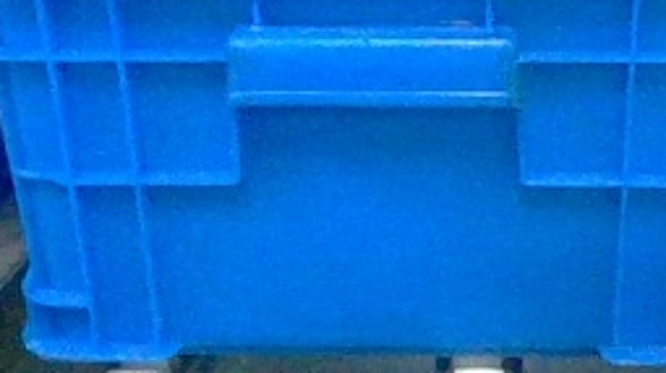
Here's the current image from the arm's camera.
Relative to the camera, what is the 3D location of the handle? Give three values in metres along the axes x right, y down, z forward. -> (-0.069, -0.047, 0.374)
